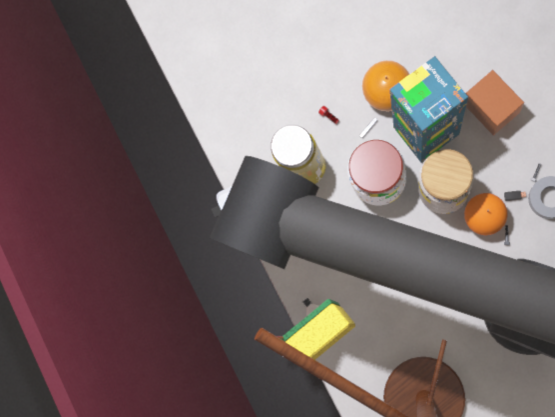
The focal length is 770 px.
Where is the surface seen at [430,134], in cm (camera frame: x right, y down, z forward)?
(20.7, -10.0, 103.5)

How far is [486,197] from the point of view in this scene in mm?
1101

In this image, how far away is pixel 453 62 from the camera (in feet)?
3.907

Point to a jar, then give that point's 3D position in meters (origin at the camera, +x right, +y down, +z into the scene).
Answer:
(445,181), at (0.229, -0.037, 1.043)

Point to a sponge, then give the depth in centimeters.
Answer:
(319, 329), 76.3 centimeters

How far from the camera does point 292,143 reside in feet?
3.482

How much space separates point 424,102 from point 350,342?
1.259ft

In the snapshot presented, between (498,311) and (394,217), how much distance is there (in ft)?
1.245

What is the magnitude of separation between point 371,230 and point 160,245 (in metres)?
1.120

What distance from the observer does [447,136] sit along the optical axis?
44.27 inches

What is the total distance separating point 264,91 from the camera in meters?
1.237

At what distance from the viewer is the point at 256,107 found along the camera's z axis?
123.5 cm

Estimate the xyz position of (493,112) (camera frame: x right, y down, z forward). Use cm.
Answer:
(31.3, -13.9, 110.9)

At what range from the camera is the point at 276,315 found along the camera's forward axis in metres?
1.938

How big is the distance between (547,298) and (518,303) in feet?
0.098

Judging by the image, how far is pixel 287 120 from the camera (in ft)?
4.012
